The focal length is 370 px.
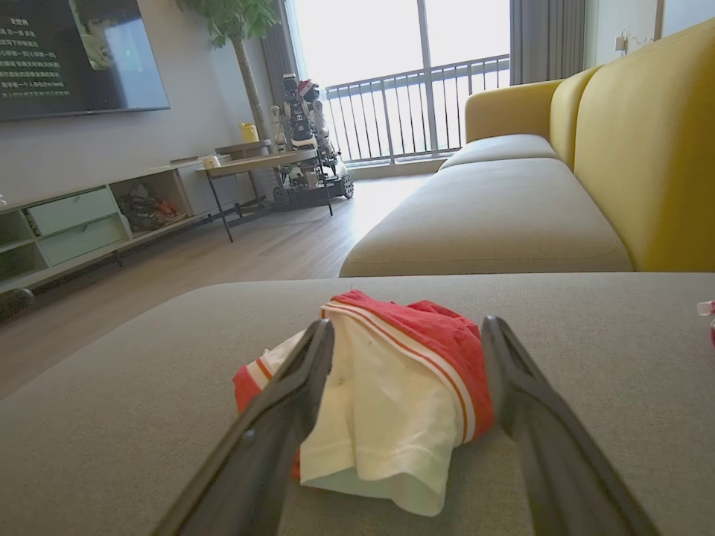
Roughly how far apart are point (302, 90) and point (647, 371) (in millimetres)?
3324

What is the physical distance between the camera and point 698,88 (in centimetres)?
45.9

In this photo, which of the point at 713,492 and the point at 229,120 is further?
the point at 229,120

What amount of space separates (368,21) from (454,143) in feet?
4.90

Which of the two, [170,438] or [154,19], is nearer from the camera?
[170,438]

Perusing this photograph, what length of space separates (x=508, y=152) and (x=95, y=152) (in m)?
2.52

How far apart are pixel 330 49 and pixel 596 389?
4.61 m

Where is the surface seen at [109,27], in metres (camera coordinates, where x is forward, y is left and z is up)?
(2.588, 1.581, 1.539)

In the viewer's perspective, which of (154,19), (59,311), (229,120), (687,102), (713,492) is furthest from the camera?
(229,120)

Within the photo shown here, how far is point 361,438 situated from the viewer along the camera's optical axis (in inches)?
8.15

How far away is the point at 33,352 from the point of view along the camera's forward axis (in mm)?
1509

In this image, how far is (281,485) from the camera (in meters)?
0.07

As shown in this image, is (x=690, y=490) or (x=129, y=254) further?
(x=129, y=254)

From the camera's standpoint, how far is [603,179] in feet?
2.87

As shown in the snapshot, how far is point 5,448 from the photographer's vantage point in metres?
0.36

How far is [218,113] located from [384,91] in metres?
1.70

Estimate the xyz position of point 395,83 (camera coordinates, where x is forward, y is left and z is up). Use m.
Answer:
(4.007, -0.408, 1.948)

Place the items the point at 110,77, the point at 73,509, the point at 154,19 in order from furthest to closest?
the point at 154,19 > the point at 110,77 > the point at 73,509

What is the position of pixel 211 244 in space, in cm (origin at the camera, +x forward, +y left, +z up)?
(263.6, 97.3, 15.2)

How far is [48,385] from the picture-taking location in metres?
0.45

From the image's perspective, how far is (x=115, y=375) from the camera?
432mm

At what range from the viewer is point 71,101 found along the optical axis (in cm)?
236.0

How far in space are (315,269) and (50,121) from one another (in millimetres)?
1855
